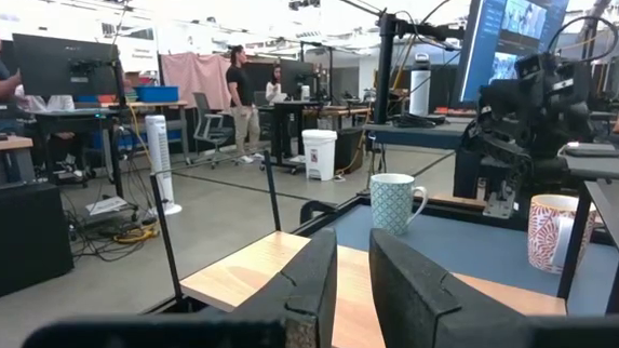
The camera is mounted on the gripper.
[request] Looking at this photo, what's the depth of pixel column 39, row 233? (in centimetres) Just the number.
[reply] 217.3
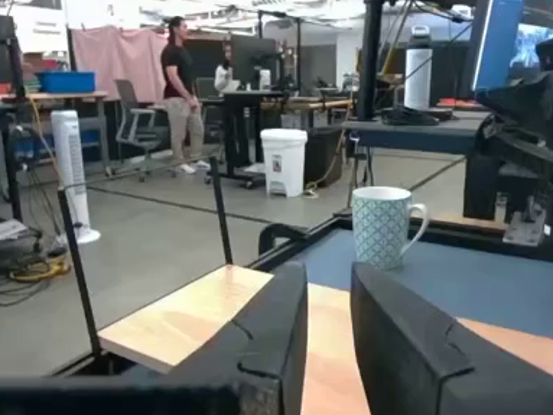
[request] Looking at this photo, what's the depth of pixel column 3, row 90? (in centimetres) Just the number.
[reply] 318.3
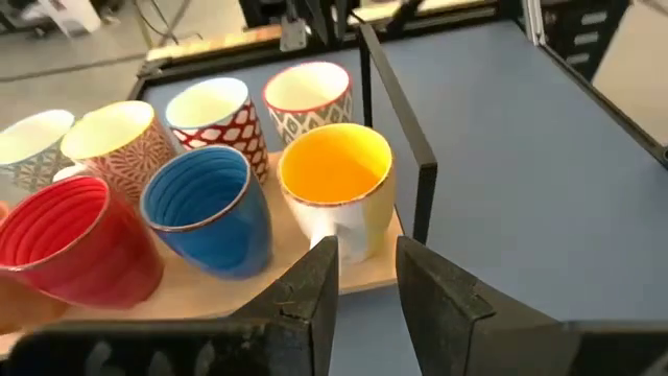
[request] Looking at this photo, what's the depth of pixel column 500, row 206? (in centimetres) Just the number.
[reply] 38.1
